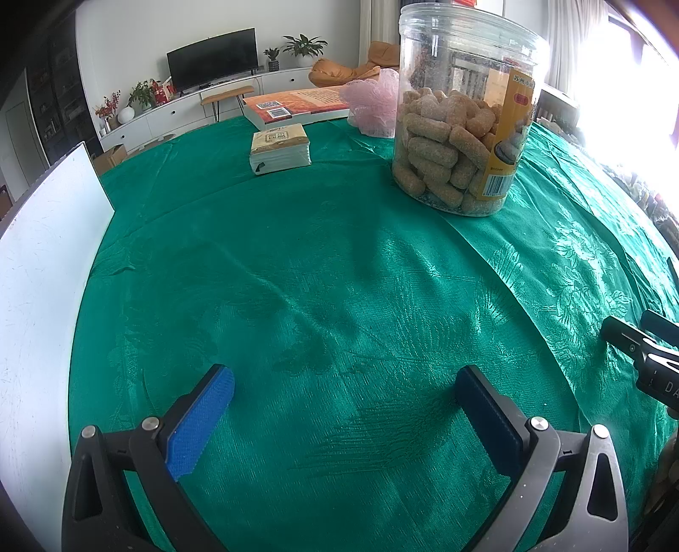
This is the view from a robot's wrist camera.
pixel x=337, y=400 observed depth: 10.9 cm
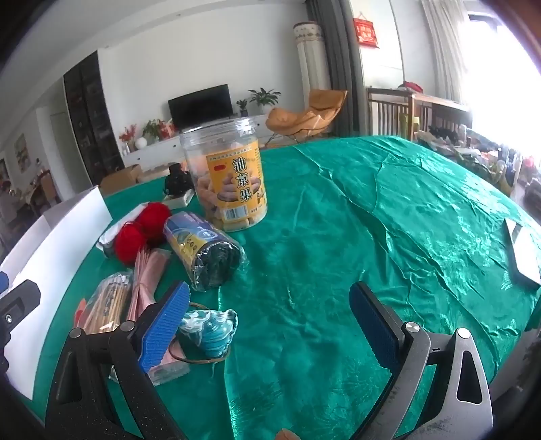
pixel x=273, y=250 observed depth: 24.7 cm
